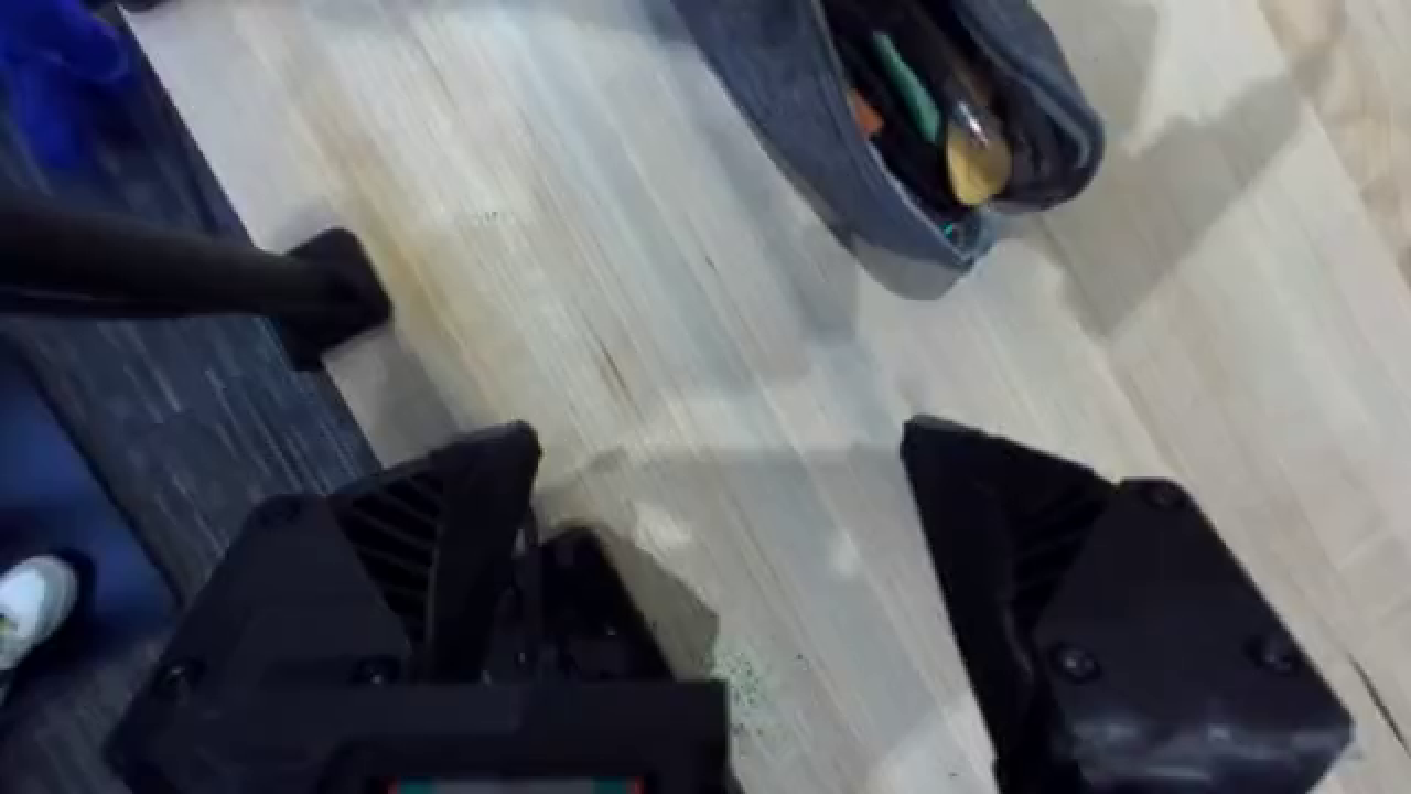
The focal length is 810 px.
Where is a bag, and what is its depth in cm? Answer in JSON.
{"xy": [801, 54], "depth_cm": 30.3}
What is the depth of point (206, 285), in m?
0.26
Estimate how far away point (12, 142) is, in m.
1.19
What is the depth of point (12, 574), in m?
1.15
